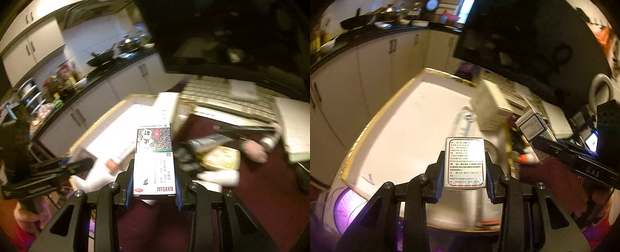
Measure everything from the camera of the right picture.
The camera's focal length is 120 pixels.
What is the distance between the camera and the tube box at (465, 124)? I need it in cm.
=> 23.0 cm
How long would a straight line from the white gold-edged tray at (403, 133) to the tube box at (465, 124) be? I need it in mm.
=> 117 mm
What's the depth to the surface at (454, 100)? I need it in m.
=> 0.293 m
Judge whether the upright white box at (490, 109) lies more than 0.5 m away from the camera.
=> no
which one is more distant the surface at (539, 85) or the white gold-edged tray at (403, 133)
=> the surface at (539, 85)
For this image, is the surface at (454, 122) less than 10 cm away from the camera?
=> no
